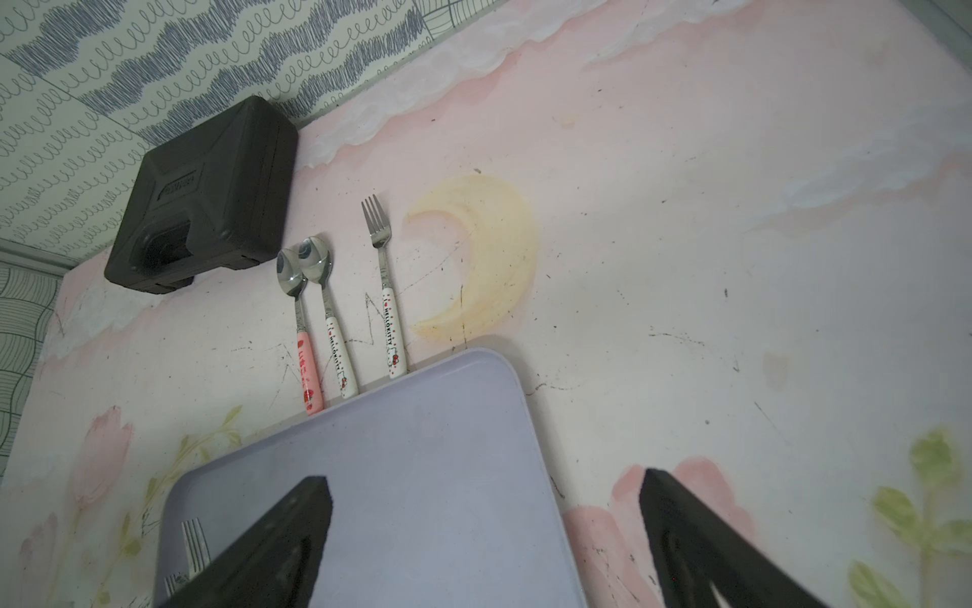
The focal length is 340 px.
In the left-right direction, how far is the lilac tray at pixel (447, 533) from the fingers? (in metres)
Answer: Roughly 0.025 m to the left for the lilac tray at pixel (447, 533).
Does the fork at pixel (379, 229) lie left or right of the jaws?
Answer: It's left for the fork at pixel (379, 229).
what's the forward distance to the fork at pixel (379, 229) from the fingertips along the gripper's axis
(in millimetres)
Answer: Estimated 283 mm.
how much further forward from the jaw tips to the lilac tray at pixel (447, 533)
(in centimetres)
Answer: Approximately 8.2 cm.
